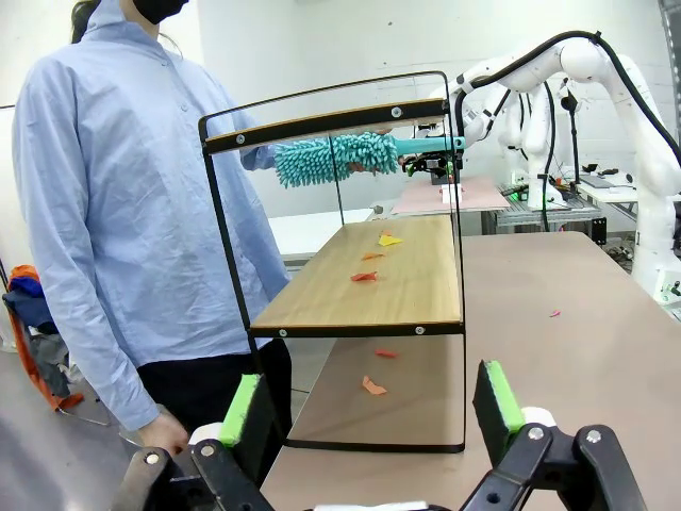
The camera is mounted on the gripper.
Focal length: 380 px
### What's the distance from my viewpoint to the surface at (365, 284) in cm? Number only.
42.3

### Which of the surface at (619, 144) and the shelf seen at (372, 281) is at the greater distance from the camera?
surface at (619, 144)

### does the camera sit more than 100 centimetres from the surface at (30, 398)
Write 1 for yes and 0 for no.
1

